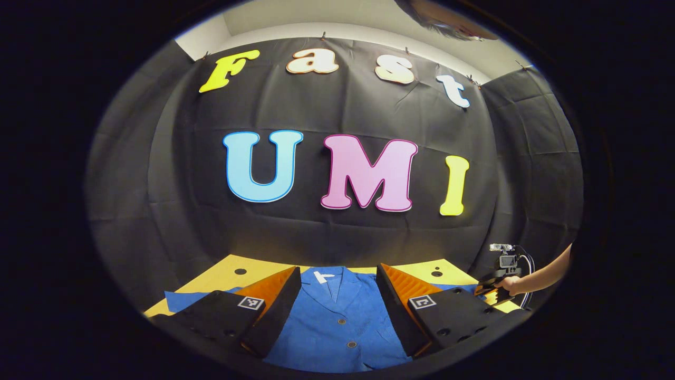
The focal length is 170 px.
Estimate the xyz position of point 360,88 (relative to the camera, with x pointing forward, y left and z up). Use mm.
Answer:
(495, -87, 436)

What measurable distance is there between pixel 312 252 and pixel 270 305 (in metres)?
0.59

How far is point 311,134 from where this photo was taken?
0.52m

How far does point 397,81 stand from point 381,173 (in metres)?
0.44

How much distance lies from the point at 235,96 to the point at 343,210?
2.224 feet

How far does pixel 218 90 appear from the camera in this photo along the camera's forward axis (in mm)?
456

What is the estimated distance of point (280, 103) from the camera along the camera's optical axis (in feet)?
1.64

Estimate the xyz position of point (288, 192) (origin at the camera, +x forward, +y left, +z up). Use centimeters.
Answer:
(56.0, 16.6, 0.9)

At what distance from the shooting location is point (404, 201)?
58.1 centimetres

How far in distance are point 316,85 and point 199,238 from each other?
0.92 meters

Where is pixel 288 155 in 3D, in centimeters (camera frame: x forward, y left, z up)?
(53.2, 16.1, 14.7)

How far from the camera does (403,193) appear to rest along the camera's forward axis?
573mm

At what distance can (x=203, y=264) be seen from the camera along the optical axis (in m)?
0.60

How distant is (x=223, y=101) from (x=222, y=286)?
2.556 ft

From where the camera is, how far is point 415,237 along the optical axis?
0.62m

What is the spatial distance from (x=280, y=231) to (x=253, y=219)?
118mm

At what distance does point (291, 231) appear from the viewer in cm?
59.5

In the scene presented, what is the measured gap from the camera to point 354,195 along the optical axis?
565 mm
